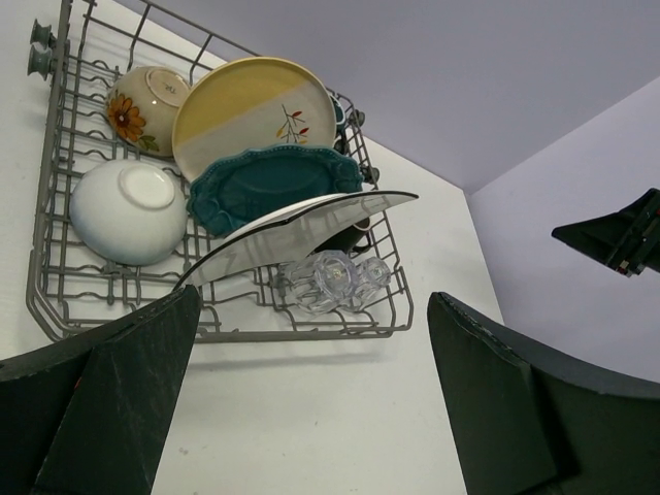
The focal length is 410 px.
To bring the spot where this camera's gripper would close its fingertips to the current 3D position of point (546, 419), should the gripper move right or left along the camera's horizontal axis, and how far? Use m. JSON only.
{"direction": "right", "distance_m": 0.044}

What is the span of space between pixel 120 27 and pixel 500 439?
69.8 cm

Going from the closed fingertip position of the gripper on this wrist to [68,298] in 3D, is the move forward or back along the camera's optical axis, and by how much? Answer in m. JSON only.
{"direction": "forward", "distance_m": 0.241}

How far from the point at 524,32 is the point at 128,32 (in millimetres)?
645

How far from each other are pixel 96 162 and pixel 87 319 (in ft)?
0.628

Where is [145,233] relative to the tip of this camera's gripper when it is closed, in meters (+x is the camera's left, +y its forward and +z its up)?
(0.179, 0.257, 0.034)

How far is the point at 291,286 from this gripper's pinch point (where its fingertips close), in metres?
0.376

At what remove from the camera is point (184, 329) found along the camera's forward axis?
135mm

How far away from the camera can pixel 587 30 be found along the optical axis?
700mm

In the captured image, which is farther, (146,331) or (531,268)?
(531,268)

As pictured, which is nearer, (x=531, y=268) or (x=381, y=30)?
(x=381, y=30)

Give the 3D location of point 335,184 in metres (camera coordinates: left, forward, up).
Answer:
(-0.009, 0.491, 0.080)

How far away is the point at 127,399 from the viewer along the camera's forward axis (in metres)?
0.098

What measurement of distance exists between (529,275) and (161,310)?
0.977 m

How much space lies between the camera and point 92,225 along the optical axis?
393mm

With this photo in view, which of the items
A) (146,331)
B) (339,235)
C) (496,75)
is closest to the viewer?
(146,331)

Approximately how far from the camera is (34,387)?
0.068 meters

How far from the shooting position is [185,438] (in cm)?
40.2

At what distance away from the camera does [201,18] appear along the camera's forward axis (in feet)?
2.085

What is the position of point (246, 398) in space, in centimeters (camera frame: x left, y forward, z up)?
(9.3, 46.1, -17.0)

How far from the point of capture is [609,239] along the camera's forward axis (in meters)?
0.493

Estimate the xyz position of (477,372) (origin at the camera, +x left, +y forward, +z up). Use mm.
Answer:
(-38, 101, -31)

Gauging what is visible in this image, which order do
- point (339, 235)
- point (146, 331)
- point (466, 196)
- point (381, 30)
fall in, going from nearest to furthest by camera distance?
point (146, 331), point (339, 235), point (381, 30), point (466, 196)

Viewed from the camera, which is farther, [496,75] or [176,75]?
[496,75]

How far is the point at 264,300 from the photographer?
20.89 inches

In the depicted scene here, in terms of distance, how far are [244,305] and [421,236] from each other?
466 mm

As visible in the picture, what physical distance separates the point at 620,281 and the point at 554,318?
0.485 feet
